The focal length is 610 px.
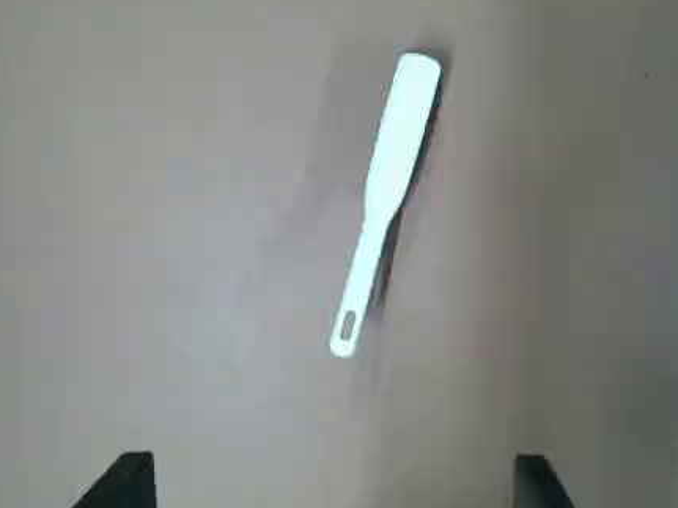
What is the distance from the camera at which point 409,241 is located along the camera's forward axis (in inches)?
23.80

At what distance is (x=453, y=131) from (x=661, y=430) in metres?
0.376

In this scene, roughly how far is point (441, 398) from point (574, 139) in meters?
0.291

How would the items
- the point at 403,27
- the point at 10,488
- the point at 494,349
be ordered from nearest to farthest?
the point at 403,27
the point at 494,349
the point at 10,488

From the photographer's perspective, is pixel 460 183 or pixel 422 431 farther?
pixel 422 431

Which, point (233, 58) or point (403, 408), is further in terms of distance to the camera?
point (403, 408)

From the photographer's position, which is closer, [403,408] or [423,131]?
[423,131]

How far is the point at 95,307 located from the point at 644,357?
0.566 metres

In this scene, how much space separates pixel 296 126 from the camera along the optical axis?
0.597m

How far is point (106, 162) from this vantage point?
0.619 m

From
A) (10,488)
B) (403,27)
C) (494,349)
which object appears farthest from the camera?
(10,488)

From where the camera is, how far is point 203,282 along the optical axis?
0.628 metres

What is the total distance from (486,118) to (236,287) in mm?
298

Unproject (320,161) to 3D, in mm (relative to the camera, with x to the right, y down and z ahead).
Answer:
(-18, -90, 600)

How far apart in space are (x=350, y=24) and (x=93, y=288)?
1.211 feet

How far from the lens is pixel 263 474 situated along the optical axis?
0.655 meters

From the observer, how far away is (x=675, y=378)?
60.1cm

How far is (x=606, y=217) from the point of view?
0.584 metres

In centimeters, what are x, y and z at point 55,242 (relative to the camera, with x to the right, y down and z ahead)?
(-28.8, -1.1, 63.5)

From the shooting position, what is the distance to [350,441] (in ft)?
2.102

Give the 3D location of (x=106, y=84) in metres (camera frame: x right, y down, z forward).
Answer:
(-0.226, -0.165, 0.607)

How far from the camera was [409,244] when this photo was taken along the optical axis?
605 mm
